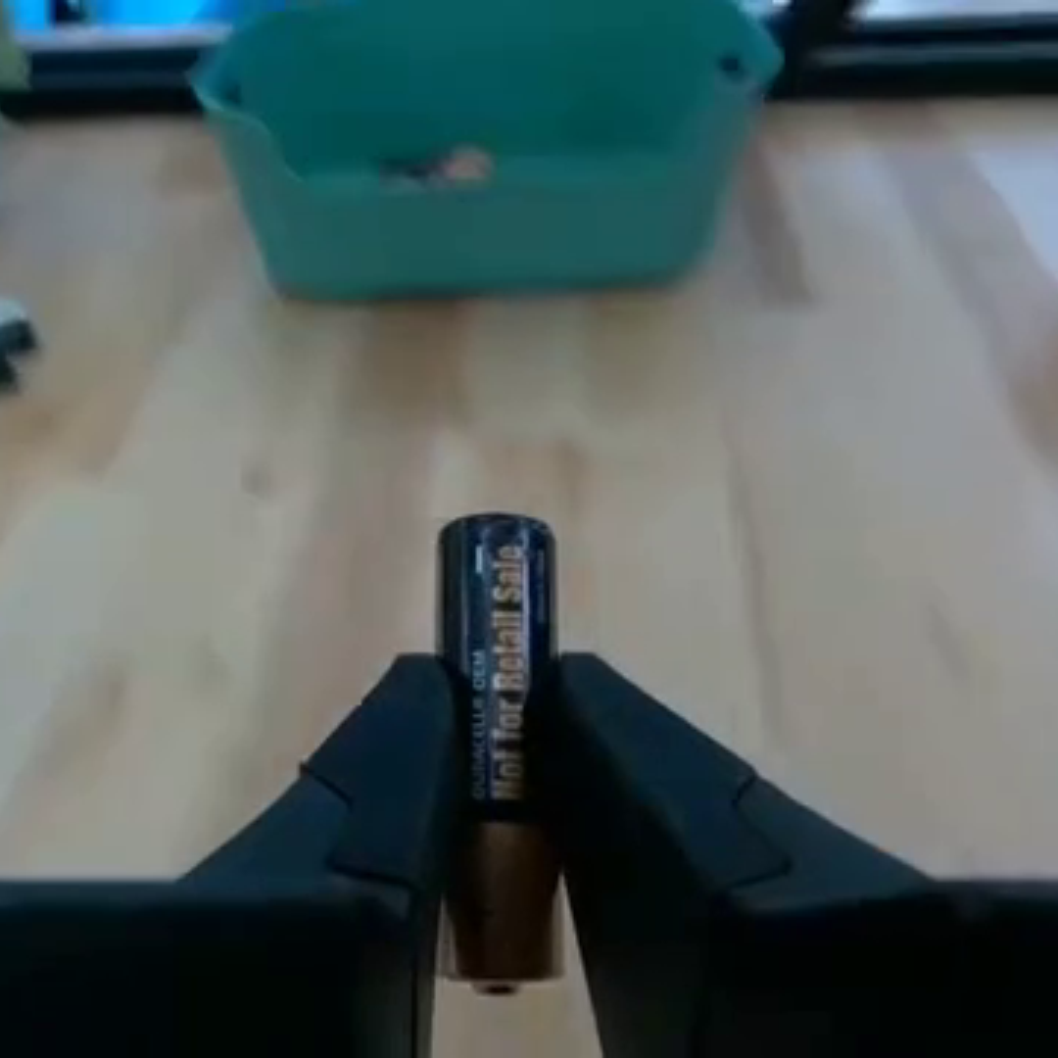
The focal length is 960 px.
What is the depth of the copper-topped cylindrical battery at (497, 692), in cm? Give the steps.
Actual size ≈ 4.7 cm
Edge pixels: (496, 515), (501, 991)
Apparent size = sqrt((501 - 496)^2 + (991 - 515)^2) = 476 px
Distance from the camera = focal length * actual size / apparent size = 960 * 4.7 / 476 = 9.5 cm
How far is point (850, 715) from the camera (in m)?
0.222
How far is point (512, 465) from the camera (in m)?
0.298
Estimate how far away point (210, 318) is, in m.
0.376
